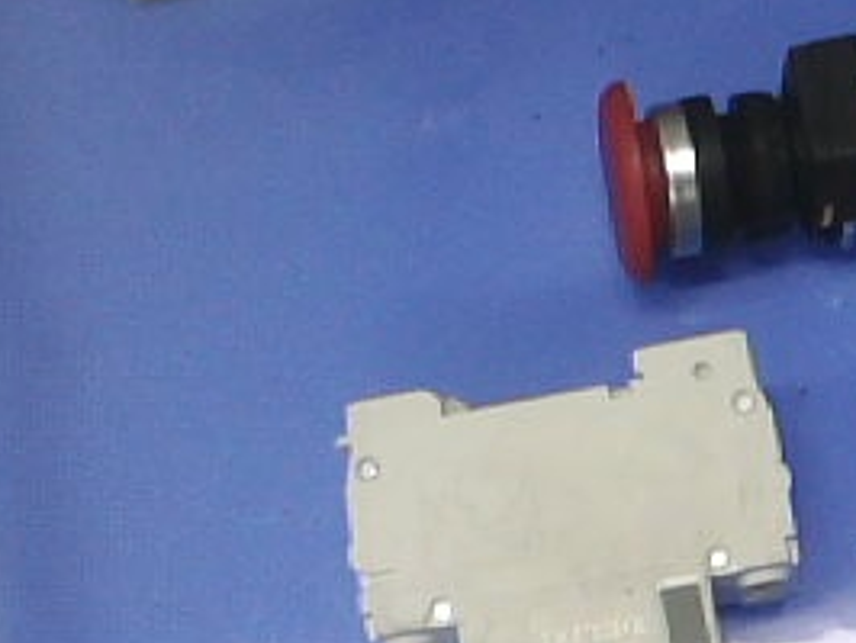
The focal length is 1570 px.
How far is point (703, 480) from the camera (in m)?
0.272
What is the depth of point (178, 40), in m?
0.335
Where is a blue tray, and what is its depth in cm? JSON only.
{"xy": [4, 319], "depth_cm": 32.4}
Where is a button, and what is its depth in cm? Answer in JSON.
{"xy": [806, 143], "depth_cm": 29.1}
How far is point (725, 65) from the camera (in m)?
0.328
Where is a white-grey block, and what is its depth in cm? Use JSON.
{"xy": [564, 561], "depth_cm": 27.0}
